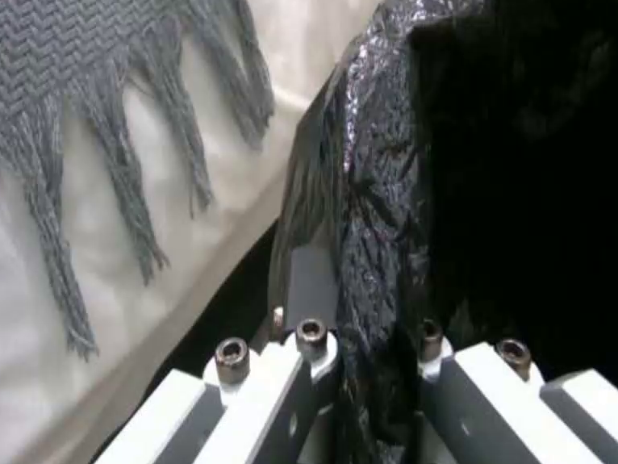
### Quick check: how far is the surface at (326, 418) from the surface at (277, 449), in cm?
2.1

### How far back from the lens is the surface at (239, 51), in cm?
31.4

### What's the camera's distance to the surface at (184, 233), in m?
0.276

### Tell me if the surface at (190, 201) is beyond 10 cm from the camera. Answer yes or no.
yes

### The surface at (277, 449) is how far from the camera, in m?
0.078

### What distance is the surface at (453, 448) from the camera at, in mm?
88

